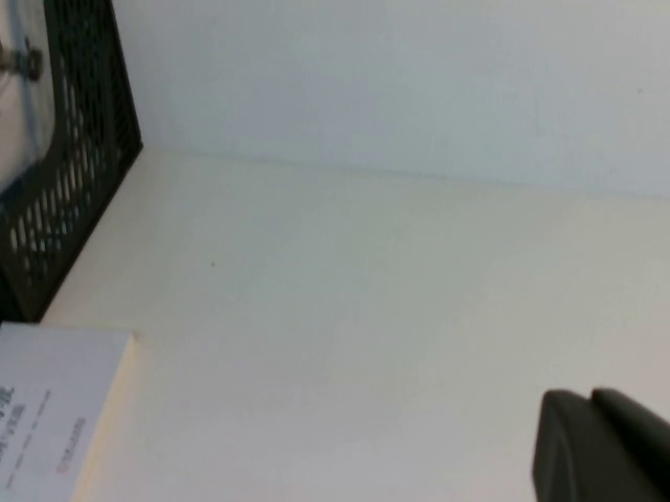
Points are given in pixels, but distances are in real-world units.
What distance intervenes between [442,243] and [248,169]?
0.683 feet

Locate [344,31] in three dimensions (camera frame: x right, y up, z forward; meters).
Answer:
(0.011, 0.204, 0.558)

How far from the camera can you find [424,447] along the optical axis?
43.4 centimetres

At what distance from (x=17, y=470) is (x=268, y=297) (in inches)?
8.41

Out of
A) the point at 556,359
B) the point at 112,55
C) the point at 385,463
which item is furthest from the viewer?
the point at 112,55

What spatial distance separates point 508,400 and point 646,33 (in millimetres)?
329

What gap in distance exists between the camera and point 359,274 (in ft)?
1.786

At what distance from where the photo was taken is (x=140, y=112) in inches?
24.96

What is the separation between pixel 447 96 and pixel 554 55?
3.77 inches

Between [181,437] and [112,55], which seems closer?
[181,437]

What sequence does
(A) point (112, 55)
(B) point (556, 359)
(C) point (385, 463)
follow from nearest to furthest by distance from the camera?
1. (C) point (385, 463)
2. (B) point (556, 359)
3. (A) point (112, 55)

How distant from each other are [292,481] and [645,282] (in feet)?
1.166

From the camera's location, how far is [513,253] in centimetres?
57.5

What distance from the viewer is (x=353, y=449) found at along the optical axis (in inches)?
16.93

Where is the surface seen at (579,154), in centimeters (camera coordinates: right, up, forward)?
(23.8, 10.7, 61.5)

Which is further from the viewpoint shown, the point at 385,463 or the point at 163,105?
the point at 163,105

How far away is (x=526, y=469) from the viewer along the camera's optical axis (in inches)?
16.81

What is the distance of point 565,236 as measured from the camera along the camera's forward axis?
1.952 feet

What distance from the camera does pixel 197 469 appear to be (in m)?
0.414

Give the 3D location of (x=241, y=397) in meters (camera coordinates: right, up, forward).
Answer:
(-0.065, -0.095, 0.453)

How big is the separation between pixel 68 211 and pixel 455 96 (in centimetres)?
35.8

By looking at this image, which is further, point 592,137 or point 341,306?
point 592,137

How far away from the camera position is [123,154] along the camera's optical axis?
619 mm
